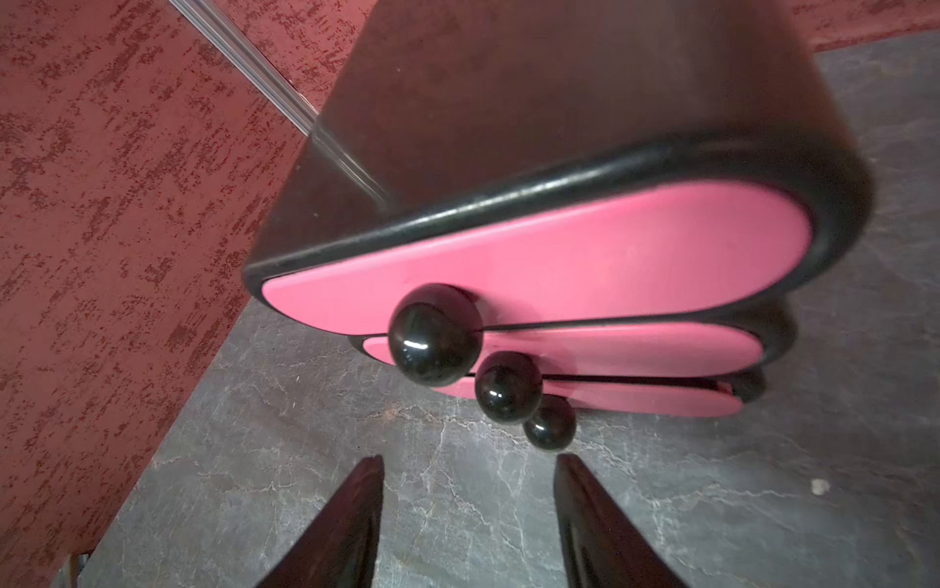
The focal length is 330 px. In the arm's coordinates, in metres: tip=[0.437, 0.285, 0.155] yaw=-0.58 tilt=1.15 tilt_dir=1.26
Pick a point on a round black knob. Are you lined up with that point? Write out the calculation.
Round black knob: at (435, 327)
Spot straight below the gripper: (587, 507)
Error right in the image ≈ 0.003 m
Error up in the image ≈ 0.033 m
Image right, in the arm's axes = (cos(yaw), sin(yaw)) = (cos(-0.58), sin(-0.58)) = (0.836, -0.548)
Image up, in the arm's axes = (-sin(yaw), cos(yaw)) = (0.548, 0.836)
Move = error right × image right + error up × image up = 0.003 × (0.836, -0.548) + 0.033 × (0.548, 0.836) = (0.021, 0.026) m
Target = tip + move = (0.437, 0.285) + (0.021, 0.026) = (0.458, 0.311) m
Length of the move = √(0.021² + 0.026²) = 0.033 m
Lined up (within 0.02 m)? 0.033 ≥ 0.02, so no
